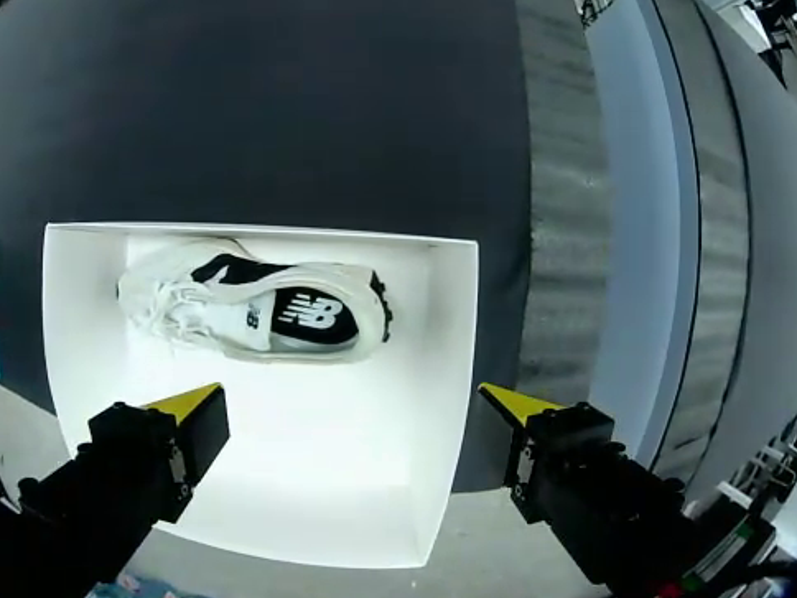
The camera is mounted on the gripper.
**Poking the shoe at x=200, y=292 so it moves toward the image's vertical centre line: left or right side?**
left

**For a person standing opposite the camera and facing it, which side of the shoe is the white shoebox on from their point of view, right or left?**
left

